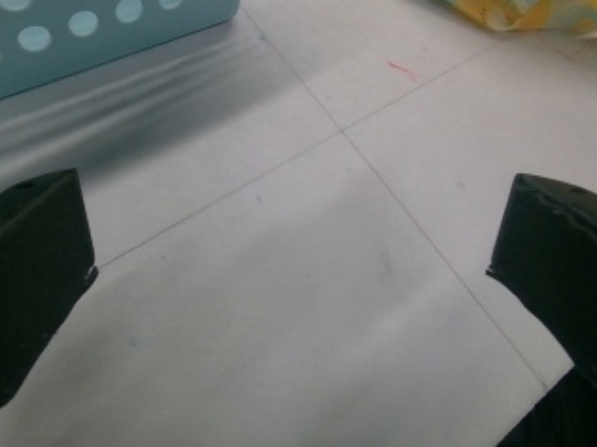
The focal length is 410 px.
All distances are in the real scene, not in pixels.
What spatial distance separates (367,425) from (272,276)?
51 mm

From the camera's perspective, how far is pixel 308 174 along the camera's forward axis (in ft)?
0.474

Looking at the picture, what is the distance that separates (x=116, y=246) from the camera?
0.121 m

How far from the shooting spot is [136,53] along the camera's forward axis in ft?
0.481

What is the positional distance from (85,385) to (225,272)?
0.049 m

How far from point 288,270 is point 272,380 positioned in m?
0.033

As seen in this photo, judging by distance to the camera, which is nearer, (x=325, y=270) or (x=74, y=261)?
(x=74, y=261)

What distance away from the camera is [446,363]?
0.131 meters

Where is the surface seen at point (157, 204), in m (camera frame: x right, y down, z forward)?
(-0.045, -0.006, 0.129)

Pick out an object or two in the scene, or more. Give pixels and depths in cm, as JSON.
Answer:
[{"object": "basket wall", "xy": [34, 53], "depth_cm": 12.0}]

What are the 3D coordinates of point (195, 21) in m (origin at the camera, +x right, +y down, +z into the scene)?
(-0.038, -0.075, 0.149)

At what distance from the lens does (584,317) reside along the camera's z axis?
0.230 ft

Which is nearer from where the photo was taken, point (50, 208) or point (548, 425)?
point (50, 208)

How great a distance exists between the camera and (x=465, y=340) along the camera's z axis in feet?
0.443

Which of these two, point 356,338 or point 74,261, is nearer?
point 74,261

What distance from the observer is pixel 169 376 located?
0.367ft

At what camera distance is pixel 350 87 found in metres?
0.162

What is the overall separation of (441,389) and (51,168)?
0.140 meters
